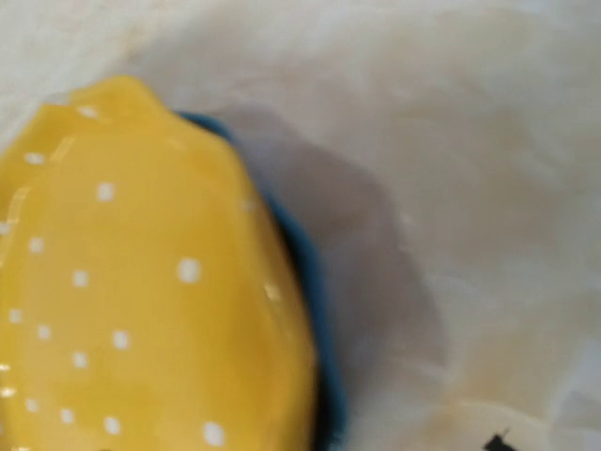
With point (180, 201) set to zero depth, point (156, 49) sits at two inches.
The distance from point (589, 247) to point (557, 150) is one inch.
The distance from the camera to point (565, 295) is five inches.
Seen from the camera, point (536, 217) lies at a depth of five inches.
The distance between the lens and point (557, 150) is five inches.
